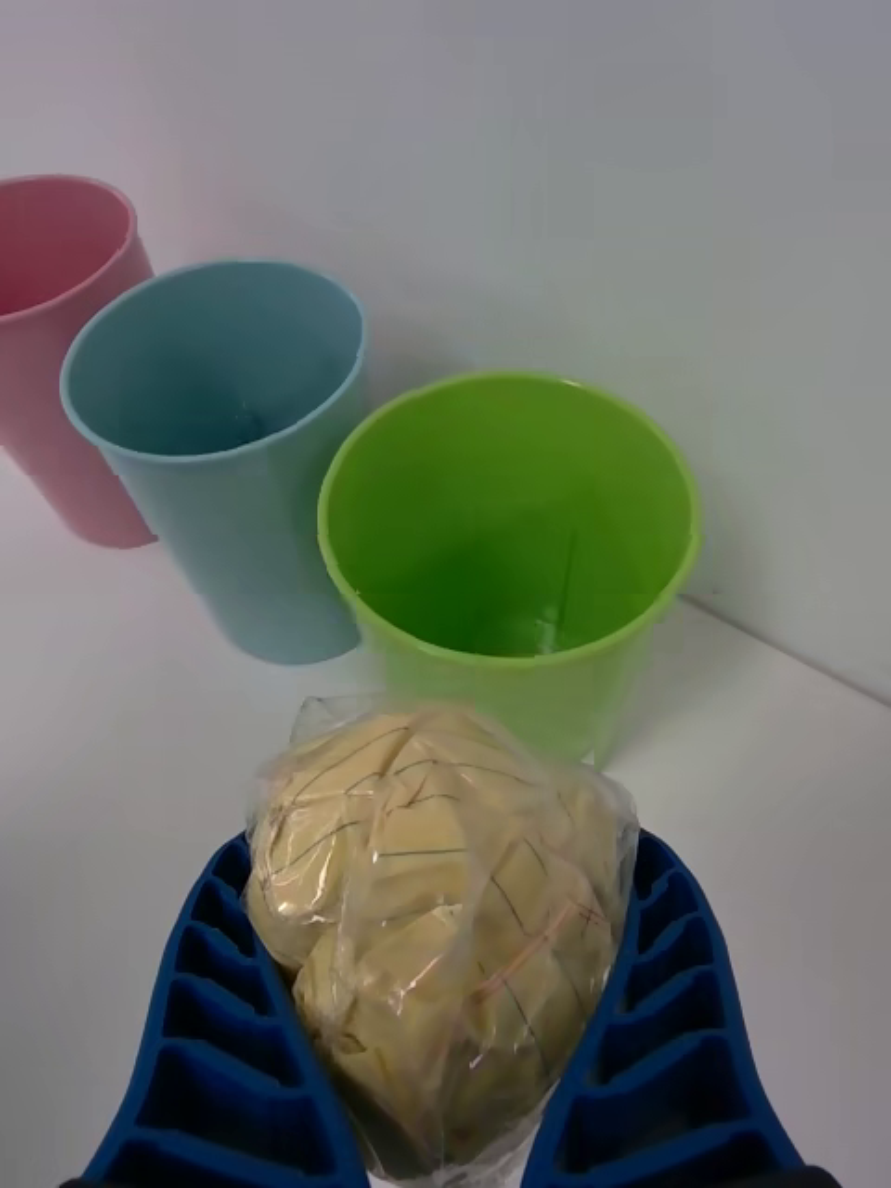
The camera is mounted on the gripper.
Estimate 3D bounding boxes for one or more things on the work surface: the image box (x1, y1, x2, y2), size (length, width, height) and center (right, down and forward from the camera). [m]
- green plastic cup: [319, 373, 700, 761], [0.168, 0.163, 0.216], [0.031, 0.016, 0.411] m

